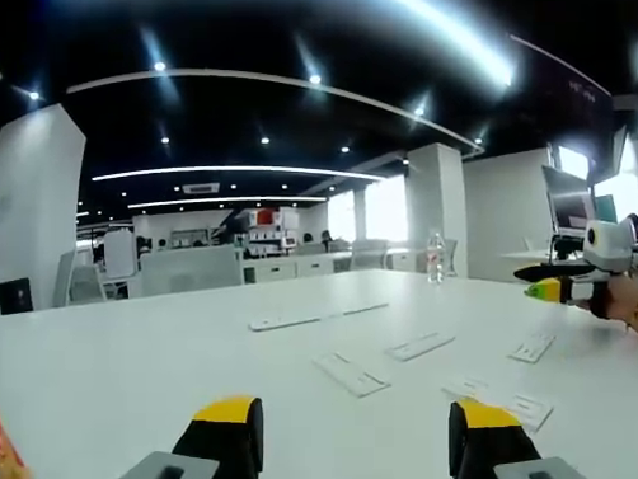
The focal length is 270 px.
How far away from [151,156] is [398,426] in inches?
201.61

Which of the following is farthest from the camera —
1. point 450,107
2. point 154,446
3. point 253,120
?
point 253,120

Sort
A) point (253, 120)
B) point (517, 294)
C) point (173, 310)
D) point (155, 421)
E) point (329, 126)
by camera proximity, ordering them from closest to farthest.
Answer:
point (155, 421) → point (517, 294) → point (173, 310) → point (253, 120) → point (329, 126)

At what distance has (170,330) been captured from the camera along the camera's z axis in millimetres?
453

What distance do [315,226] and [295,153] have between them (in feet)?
6.480

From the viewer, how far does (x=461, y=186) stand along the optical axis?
4.228 meters

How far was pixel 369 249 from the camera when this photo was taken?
2731mm

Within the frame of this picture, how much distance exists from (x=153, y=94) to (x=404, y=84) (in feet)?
9.746

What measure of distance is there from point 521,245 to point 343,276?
437.8 cm

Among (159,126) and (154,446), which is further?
(159,126)

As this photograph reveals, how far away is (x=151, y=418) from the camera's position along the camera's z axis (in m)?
0.171

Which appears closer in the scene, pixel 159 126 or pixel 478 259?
pixel 159 126

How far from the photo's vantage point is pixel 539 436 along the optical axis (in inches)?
4.05

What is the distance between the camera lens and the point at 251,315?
55.2 cm

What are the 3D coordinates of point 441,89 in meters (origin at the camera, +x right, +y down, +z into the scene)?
(1.414, -1.905, 2.696)

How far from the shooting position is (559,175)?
641 millimetres

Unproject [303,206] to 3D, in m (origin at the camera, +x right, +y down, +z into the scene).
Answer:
(-0.382, -0.788, 6.397)

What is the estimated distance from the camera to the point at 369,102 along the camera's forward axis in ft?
9.569

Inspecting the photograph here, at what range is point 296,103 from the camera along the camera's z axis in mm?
3252

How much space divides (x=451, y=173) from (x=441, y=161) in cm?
29.5

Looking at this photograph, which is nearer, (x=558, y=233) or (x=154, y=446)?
(x=154, y=446)

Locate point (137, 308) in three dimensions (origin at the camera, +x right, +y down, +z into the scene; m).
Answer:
(-0.564, 0.185, 0.672)

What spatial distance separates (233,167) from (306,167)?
61.35 inches
